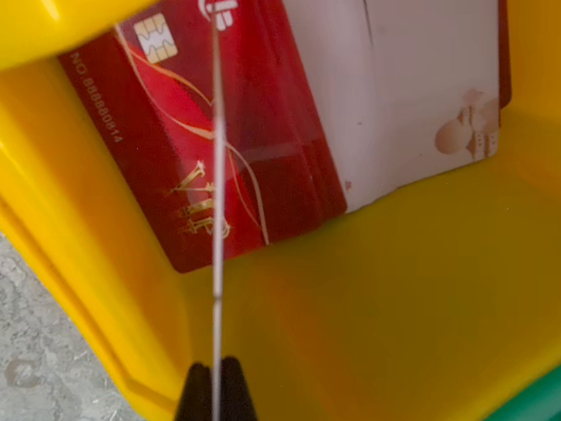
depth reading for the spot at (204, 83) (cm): 11
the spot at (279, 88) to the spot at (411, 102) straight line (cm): 5
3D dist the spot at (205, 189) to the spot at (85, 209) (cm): 5
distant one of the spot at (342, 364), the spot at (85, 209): spot at (342, 364)
